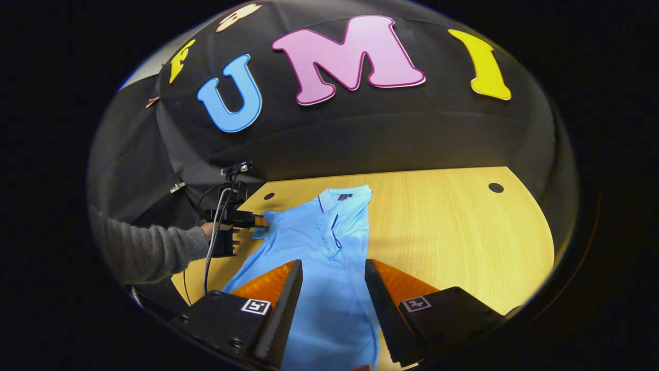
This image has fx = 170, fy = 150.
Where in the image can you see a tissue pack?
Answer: I can't see the tissue pack here.
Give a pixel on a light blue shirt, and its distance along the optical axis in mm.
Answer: (319,247), 365 millimeters
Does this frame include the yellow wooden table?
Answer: Yep.
